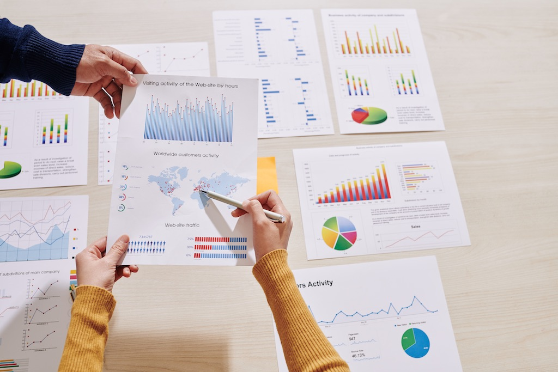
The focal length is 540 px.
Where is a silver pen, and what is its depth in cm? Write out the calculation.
Pixel: (238, 205)
Endpoints: (200, 190), (283, 219)
Span in pixels = √((283 − 200)² + (219 − 190)²) = 88 px
Physical span ≈ 13.2 cm
Depth = focal length × physical span ÷ span in pixels = 540 × 13.2 ÷ 88 = 81.0 cm
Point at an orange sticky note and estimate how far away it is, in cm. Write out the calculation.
Pixel: (266, 175)
Endpoints: (266, 157), (266, 190)
Span in pixels = 190 − 157 = 33 px
Physical span ≈ 5.9 cm
Depth = focal length × physical span ÷ span in pixels = 540 × 5.9 ÷ 33 = 96.5 cm
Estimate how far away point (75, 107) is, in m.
0.985
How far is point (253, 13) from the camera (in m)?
1.096
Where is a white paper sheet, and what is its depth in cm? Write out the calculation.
Pixel: (183, 165)
Endpoints: (175, 263), (195, 78)
Span in pixels = √((195 − 175)² + (263 − 78)²) = 186 px
Physical span ≈ 28.7 cm
Depth = focal length × physical span ÷ span in pixels = 540 × 28.7 ÷ 186 = 83.3 cm
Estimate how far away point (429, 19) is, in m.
1.145
